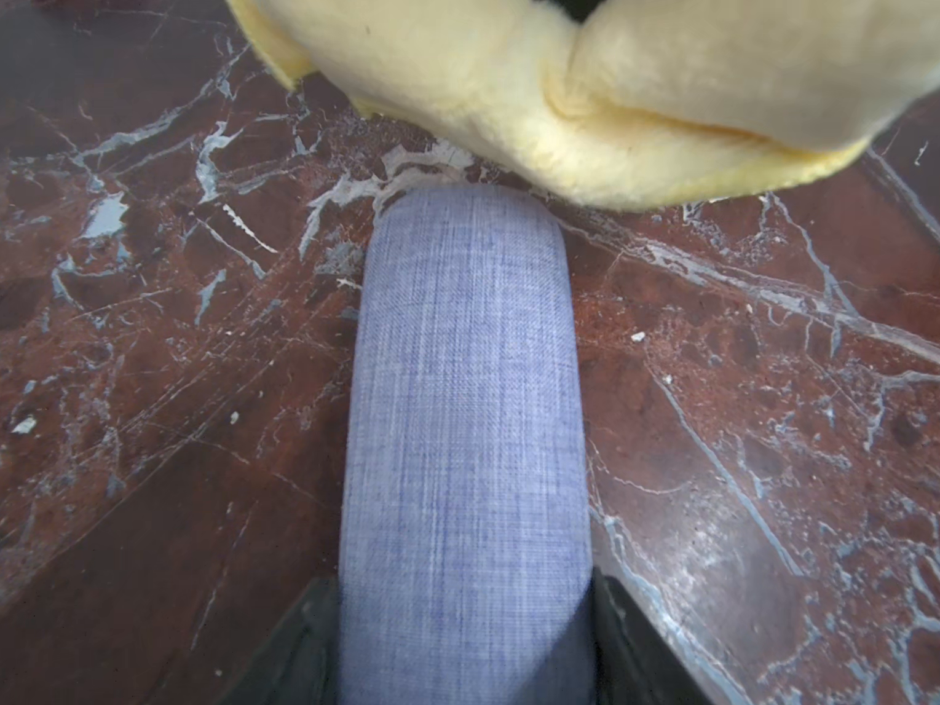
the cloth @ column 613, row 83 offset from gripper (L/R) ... right by 0.03 m
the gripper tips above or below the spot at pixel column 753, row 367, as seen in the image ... below
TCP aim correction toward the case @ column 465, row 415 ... left by 0.00 m, up by 0.04 m
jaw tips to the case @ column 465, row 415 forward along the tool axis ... 0.02 m
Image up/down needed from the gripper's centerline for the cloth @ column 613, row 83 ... up
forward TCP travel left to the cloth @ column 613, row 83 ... 0.03 m
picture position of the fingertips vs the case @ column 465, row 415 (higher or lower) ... lower
